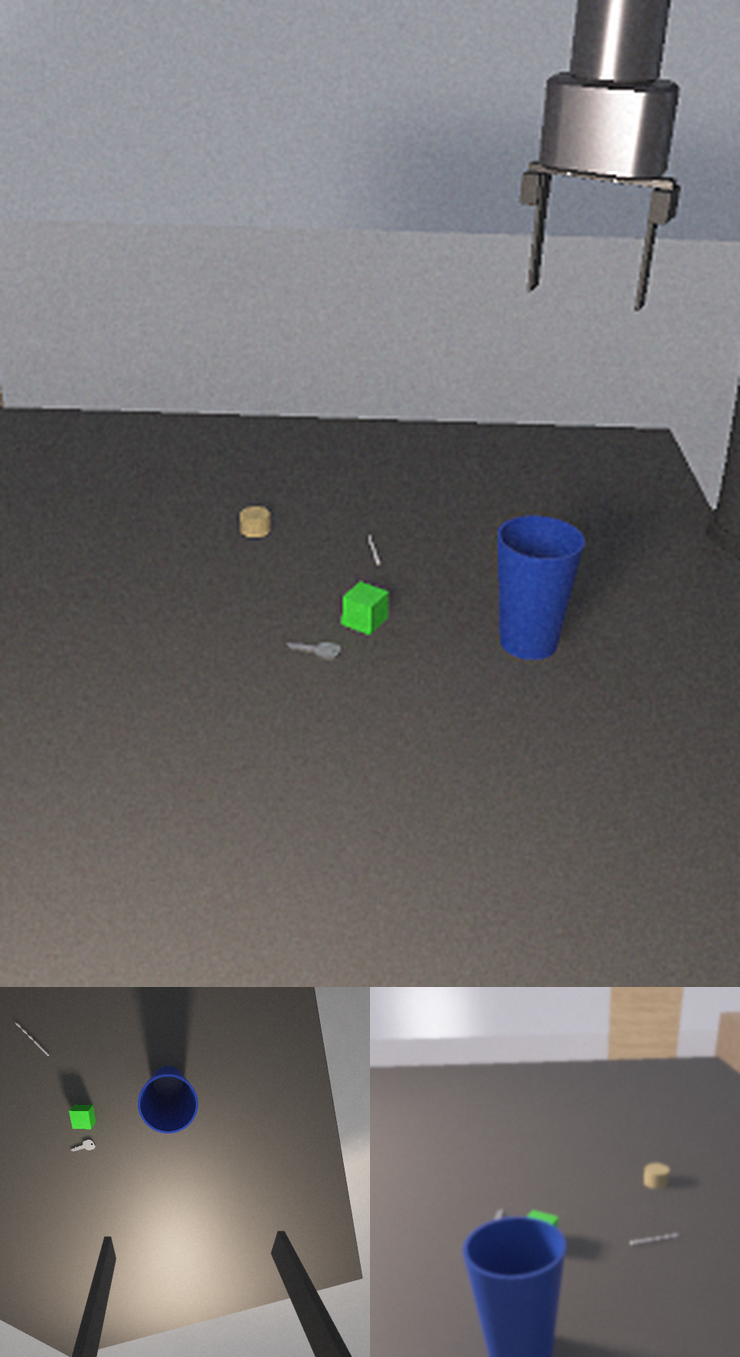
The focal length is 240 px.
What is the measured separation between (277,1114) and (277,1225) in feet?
0.93

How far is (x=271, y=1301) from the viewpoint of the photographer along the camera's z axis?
0.79 meters

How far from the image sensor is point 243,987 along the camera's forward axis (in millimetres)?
337

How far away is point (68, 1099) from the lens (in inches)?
15.85

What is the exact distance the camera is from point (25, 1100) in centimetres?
39.9

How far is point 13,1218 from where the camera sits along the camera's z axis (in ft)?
1.78

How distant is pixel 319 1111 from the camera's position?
445mm

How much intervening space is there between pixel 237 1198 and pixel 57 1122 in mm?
392

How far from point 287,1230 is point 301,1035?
42.5 cm

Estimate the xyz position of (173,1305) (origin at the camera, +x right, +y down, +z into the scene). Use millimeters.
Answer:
(-36, 427, 779)

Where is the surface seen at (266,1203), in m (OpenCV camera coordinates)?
(0.182, 0.072, 0.559)

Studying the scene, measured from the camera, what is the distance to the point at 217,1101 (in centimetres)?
42.2

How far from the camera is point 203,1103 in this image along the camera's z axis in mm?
423

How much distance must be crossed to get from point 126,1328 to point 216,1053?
35.58 inches

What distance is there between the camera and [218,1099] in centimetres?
42.1

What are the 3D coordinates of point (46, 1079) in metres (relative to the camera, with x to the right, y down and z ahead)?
(-0.224, -0.150, 0.383)
